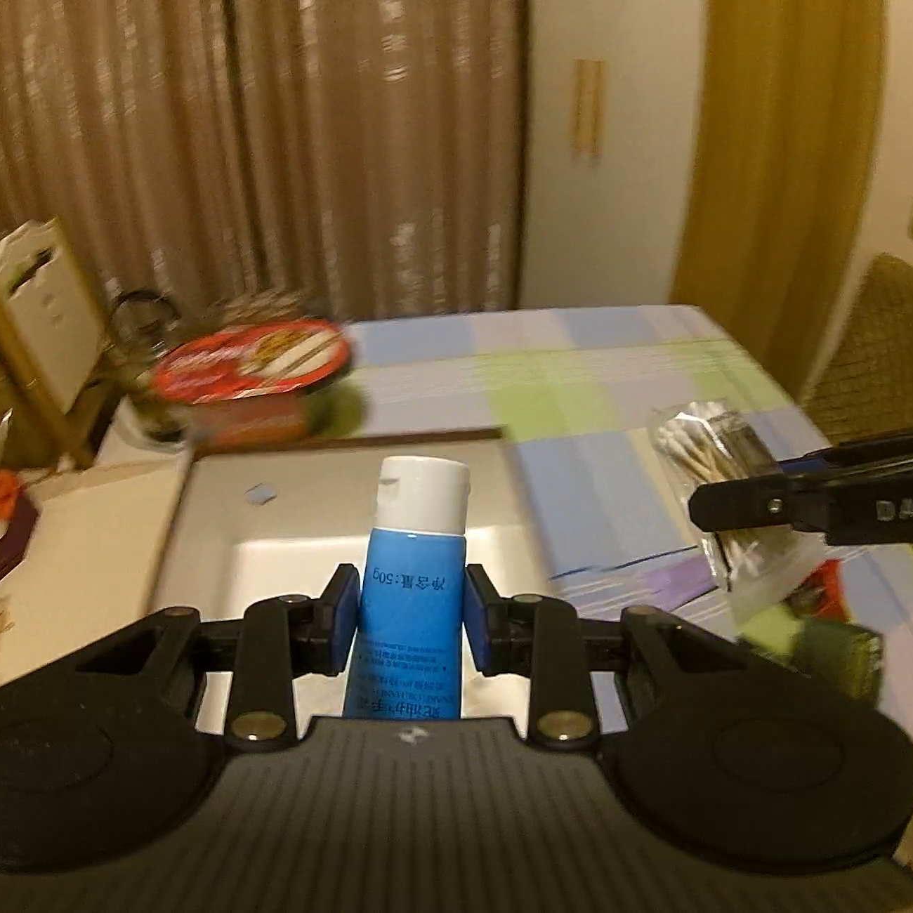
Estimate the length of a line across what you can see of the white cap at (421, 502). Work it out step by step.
Real size ≈ 2.0 cm
Edge pixels: (419, 531), (426, 457)
Size in pixels = sqrt((426 - 419)^2 + (531 - 457)^2) = 74 px
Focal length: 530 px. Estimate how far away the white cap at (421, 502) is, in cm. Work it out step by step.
Depth = focal length * real size / size in pixels = 530 * 2.0 / 74 = 14.3 cm
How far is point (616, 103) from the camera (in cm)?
82.7
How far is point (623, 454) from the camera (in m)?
0.532
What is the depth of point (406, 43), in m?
1.125
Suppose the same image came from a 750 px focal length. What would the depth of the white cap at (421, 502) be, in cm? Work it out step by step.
Depth = focal length * real size / size in pixels = 750 * 2.0 / 74 = 20.3 cm
